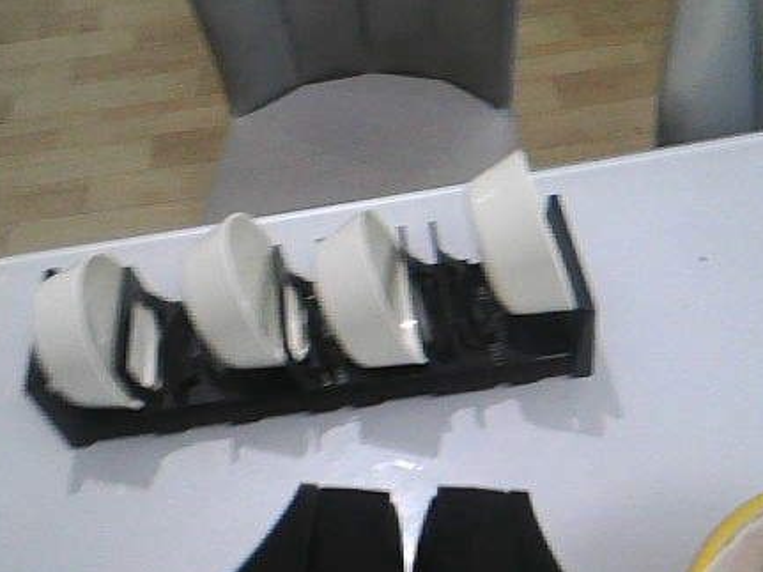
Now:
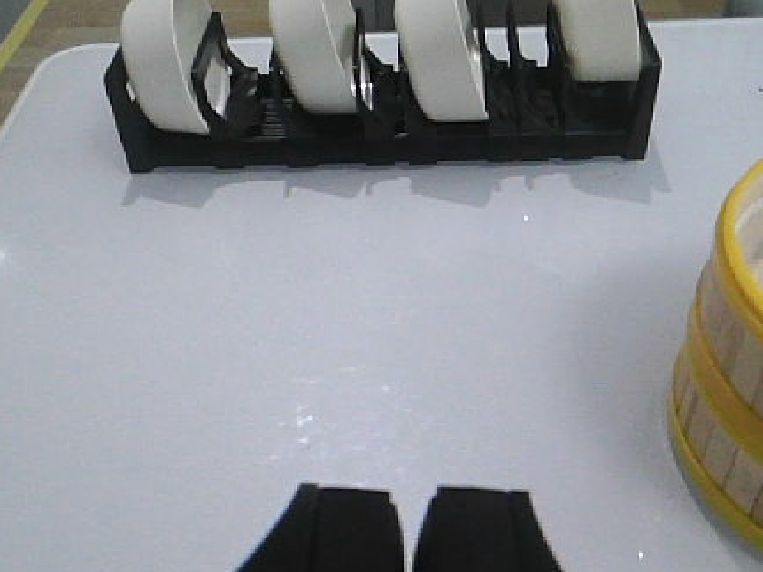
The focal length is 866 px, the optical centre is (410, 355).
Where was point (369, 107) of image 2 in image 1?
[300, 353]
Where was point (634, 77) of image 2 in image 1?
[568, 308]
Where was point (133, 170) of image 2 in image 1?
[75, 445]
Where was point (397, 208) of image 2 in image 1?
[348, 468]
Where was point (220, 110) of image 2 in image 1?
[148, 376]
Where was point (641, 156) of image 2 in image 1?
[589, 372]
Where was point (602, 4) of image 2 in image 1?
[532, 256]
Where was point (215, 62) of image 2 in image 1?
[139, 315]
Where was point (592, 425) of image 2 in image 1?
out of view
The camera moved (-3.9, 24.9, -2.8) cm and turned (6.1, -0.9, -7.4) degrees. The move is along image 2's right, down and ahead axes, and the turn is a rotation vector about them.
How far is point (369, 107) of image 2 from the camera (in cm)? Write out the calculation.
Same point in image 1: (300, 353)
Lens distortion: small
Without the rotation = (300, 353) rotated by (-6.1, 0.9, 7.4) degrees = (309, 432)
Disparity in y = 432 - 107 = 325 px
Pixels from centre = 432 - 355 = 77 px
Depth = (focal length * move down - pixels from centre * move ahead) / disparity = (866 * 24.9 - 77 * (-2.8)) / 325 = (21563.4 - (-215.6)) / 325 = 21779 / 325 = 67.0 cm
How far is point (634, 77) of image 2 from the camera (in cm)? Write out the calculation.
Same point in image 1: (568, 308)
Lens distortion: small
Without the rotation = (568, 308) rotated by (-6.1, 0.9, 7.4) degrees = (581, 422)
Disparity in y = 422 - 77 = 345 px
Pixels from centre = 422 - 355 = 67 px
Depth = (focal length * move down - pixels from centre * move ahead) / disparity = (866 * 24.9 - 67 * (-2.8)) / 345 = (21563.4 - (-187.6)) / 345 = 21751 / 345 = 63.0 cm
